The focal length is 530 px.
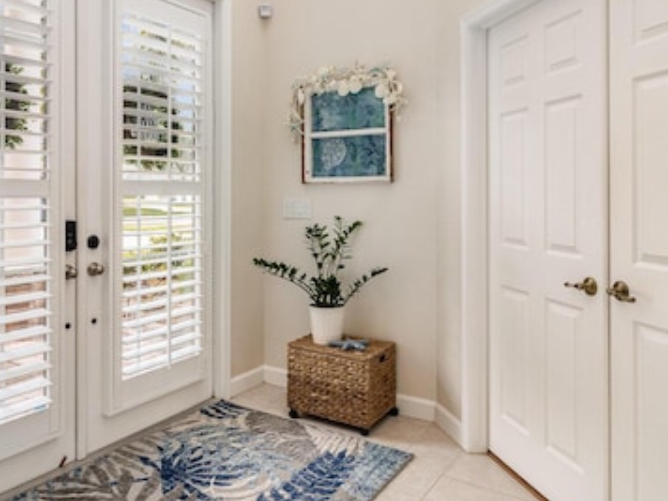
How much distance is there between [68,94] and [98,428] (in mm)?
1558

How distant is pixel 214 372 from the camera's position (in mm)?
3167

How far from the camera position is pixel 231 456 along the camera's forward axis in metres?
2.54

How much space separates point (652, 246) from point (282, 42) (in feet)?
7.81

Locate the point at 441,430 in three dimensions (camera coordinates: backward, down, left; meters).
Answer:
(-2.92, 0.92, -0.55)

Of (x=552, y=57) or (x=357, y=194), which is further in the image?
(x=357, y=194)

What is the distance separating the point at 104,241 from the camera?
2449mm

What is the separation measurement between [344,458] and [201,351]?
101cm

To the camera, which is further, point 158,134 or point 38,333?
point 158,134

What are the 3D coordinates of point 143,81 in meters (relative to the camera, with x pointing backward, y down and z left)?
(-2.53, -0.86, 0.97)

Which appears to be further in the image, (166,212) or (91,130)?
(166,212)

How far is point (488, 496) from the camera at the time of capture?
2335 millimetres

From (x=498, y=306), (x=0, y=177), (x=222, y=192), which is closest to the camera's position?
(x=0, y=177)

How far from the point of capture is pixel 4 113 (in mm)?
1938

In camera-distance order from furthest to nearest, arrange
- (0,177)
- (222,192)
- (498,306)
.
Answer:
(222,192) > (498,306) > (0,177)

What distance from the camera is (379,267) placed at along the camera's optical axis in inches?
121

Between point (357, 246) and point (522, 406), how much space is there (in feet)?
3.88

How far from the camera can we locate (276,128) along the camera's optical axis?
330cm

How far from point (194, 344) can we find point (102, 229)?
2.92 feet

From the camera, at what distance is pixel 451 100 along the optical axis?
105 inches

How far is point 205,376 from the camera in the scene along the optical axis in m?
3.10

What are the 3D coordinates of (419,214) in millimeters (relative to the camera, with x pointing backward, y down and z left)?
(-2933, -207, -456)

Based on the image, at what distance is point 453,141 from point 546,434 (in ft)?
4.47
